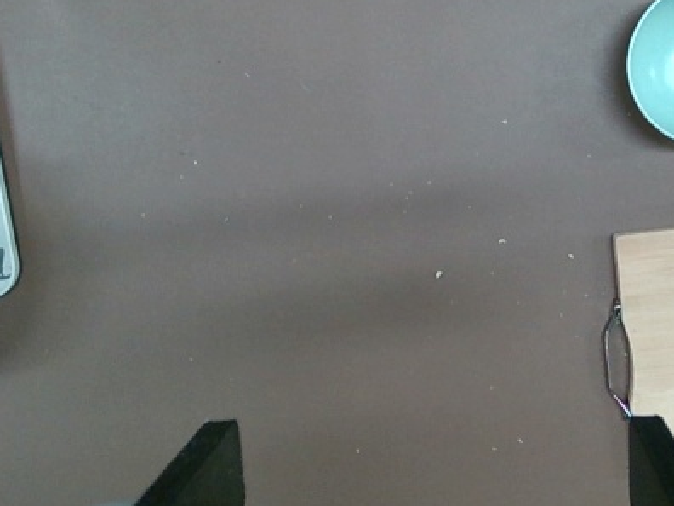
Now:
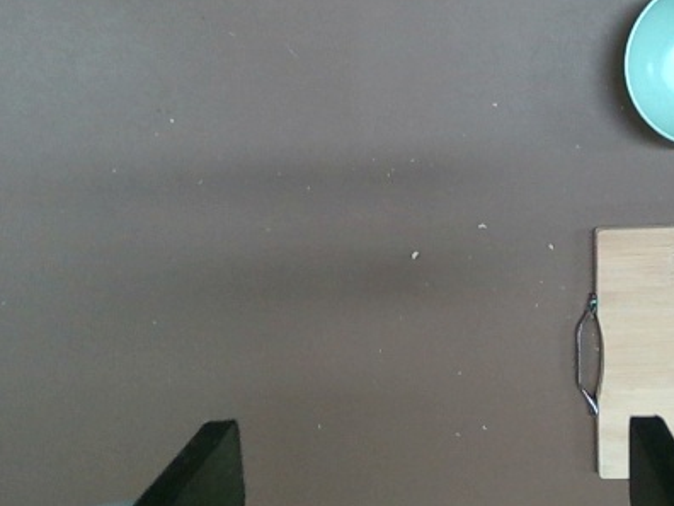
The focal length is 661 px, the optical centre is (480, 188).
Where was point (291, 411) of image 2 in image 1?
[329, 437]
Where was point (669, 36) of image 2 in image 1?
[669, 41]
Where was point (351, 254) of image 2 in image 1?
[376, 278]
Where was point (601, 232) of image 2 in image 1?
[619, 238]
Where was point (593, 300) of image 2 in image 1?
[617, 306]
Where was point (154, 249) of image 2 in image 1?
[186, 288]
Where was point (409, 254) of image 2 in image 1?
[433, 274]
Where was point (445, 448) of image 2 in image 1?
[482, 464]
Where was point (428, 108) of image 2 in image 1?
[440, 130]
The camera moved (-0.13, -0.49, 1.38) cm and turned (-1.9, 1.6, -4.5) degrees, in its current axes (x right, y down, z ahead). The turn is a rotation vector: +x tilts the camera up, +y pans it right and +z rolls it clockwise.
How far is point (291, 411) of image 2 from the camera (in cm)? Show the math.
In image 1: (329, 437)
Lens distortion: small
Corrected for the turn = (329, 437) rotated by (1.9, -1.6, 4.5) degrees = (293, 401)
Shift in y = 401 - 411 = -10 px
Pixels from centre = 401 - 188 = 213 px
Depth = (focal length * move down - pixels from centre * move ahead) / shift = (661 * (-0.49) - 213 * 1.38) / (-10) = (-323.89 - 293.94) / (-10) = -617.83 / (-10) = 61.8 cm
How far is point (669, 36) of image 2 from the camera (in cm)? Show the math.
In image 1: (669, 41)
Lens distortion: small
Corrected for the turn = (669, 41) rotated by (1.9, -1.6, 4.5) degrees = (662, 34)
Shift in x = 662 - 669 = -7 px, too small to triangulate
Estimated depth ≈ 54.7 cm
